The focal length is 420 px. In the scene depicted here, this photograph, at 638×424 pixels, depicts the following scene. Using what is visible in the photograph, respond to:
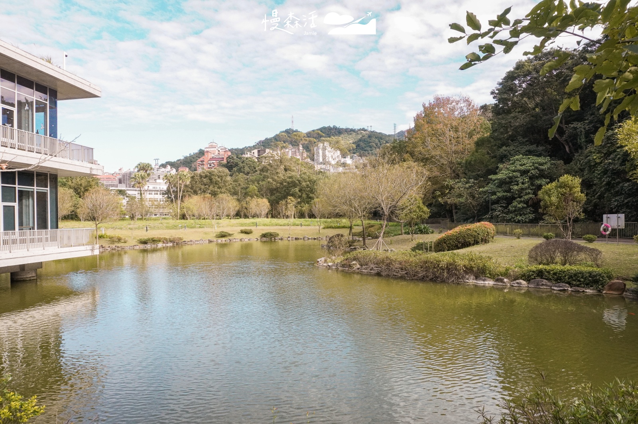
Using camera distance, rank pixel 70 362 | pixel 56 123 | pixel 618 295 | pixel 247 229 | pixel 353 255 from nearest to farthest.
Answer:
pixel 70 362 → pixel 618 295 → pixel 56 123 → pixel 353 255 → pixel 247 229

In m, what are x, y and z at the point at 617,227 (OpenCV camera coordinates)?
(14.69, 0.78, 20.55)

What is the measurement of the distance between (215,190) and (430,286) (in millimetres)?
59837

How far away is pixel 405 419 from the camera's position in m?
5.89

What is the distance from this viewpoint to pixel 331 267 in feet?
73.2

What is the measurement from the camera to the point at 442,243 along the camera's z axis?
24.7 m

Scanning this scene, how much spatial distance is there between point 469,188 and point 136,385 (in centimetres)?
3435

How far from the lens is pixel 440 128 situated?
42.7 m

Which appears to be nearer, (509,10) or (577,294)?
(509,10)

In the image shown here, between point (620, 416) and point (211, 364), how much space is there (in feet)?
22.1

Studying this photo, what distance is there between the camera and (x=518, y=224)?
29812 millimetres

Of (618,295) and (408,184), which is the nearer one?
(618,295)

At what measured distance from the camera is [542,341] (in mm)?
9250

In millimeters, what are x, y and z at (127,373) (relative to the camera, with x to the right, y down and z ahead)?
(-3520, 2968, 7664)

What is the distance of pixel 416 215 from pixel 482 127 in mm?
18235

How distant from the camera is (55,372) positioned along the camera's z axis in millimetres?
7684

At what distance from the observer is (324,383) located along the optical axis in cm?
716

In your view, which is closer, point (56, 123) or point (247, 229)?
point (56, 123)

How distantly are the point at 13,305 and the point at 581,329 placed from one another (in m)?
16.3

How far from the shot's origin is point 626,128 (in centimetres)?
1775

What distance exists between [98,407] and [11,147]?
12434mm

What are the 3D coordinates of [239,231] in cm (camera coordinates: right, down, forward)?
(-952, 235, 5028)

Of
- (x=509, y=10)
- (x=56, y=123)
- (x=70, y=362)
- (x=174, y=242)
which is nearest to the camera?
(x=509, y=10)
